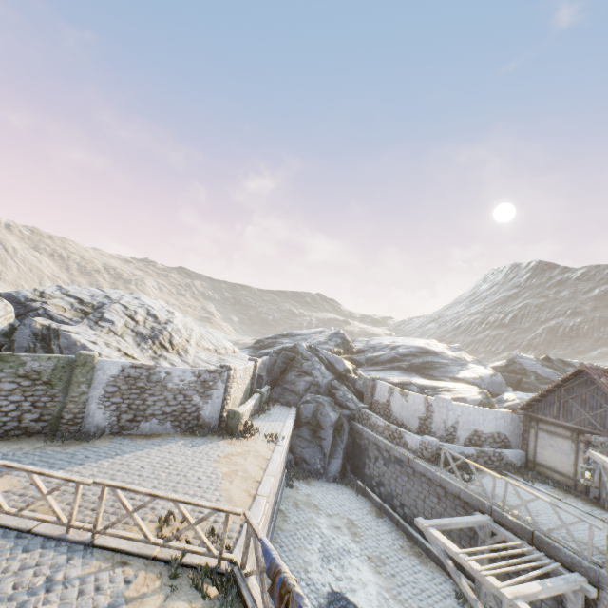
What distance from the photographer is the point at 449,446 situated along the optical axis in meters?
15.4

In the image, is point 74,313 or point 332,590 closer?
point 332,590

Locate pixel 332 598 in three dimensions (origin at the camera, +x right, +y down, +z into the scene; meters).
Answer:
(0.94, 9.92, 10.22)

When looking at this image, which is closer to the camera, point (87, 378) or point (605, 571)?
point (605, 571)

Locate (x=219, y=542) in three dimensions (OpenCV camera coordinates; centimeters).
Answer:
(-200, 568, 723)

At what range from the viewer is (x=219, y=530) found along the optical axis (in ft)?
25.5

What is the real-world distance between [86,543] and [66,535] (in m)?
0.58

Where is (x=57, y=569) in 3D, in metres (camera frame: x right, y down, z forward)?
(-4.81, 5.18, 5.93)

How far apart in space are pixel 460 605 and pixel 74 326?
20740 millimetres

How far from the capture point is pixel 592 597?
26.7ft

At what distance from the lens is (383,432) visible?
1841cm

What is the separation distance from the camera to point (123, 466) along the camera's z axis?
33.3ft

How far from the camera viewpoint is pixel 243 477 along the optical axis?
35.2 ft

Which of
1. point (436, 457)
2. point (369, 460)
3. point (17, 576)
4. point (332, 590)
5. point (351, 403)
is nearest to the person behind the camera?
point (17, 576)

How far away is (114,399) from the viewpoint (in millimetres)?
12656

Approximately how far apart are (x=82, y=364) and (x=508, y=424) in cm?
2106

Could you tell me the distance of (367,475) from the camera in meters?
18.3

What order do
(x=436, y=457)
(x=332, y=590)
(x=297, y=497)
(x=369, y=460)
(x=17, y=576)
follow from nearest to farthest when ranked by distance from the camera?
(x=17, y=576)
(x=332, y=590)
(x=436, y=457)
(x=297, y=497)
(x=369, y=460)

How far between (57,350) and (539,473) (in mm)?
24047

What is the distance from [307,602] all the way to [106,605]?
3675mm

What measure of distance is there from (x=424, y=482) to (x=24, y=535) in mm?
14867

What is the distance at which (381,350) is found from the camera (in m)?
33.7

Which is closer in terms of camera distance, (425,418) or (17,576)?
(17,576)
